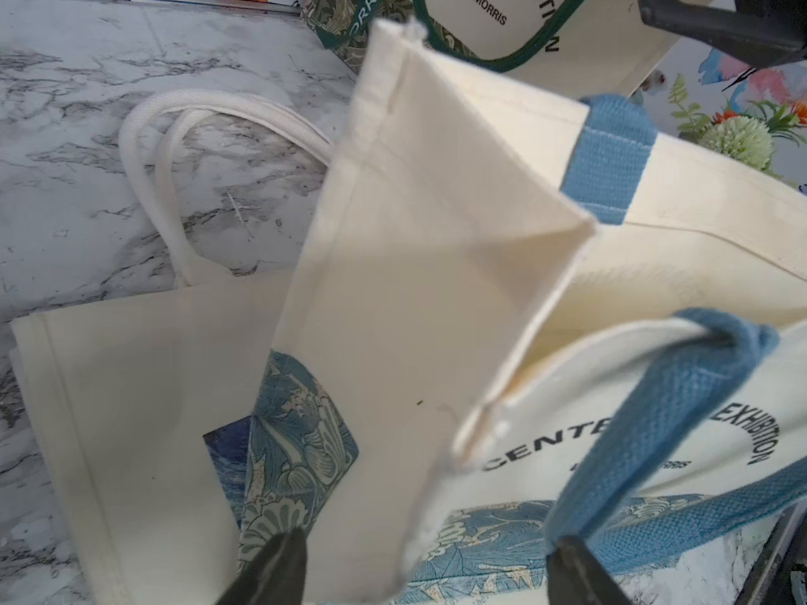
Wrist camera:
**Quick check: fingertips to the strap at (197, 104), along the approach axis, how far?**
34.6 centimeters

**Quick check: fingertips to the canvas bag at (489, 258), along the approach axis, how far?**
0.9 centimeters

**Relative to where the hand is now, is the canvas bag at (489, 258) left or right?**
right

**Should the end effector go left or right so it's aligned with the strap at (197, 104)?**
left

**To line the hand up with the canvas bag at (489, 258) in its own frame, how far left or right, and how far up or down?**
right: 1.2 centimeters; up: 6.1 centimeters

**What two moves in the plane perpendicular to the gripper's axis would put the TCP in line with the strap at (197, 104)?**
left: 19.6 centimeters; up: 6.9 centimeters

